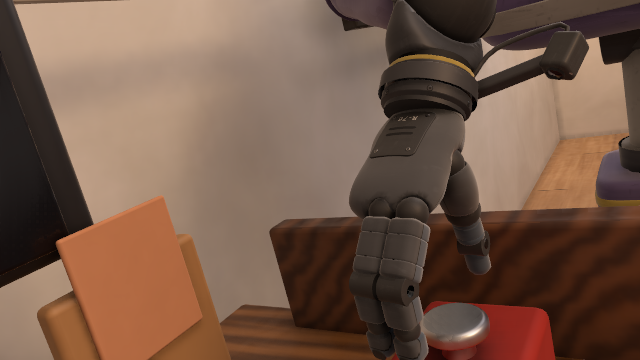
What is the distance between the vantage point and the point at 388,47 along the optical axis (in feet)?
1.127

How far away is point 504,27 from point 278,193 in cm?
61.2

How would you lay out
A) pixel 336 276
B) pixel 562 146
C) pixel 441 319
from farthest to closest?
pixel 562 146, pixel 336 276, pixel 441 319

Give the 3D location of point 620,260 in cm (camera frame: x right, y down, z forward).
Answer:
(22.1, 5.9, 36.9)

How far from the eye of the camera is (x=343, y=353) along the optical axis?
1.639ft

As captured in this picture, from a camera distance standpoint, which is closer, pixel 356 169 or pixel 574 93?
pixel 356 169

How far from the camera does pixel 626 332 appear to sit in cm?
38.3

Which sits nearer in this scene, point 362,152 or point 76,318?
point 76,318

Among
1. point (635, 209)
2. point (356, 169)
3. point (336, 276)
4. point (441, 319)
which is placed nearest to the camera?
point (441, 319)

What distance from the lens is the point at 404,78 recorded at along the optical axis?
320 millimetres

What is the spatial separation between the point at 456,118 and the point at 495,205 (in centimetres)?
226.0

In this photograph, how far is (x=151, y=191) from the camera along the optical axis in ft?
2.684

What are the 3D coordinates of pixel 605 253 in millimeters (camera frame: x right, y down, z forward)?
(212, 55, 373)

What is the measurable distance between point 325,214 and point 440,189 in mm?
947

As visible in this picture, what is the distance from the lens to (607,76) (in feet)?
12.408

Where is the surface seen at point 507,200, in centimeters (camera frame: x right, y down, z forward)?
(97.7, 10.7, 262.3)

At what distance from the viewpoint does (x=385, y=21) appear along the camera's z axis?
40.8 centimetres

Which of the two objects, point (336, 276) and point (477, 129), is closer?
point (336, 276)

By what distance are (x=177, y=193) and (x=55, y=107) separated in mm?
239

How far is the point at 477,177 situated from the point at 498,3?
5.667ft

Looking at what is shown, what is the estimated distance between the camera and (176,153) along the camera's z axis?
0.866 meters

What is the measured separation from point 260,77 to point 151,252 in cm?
73.5

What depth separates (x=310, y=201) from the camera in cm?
117.9
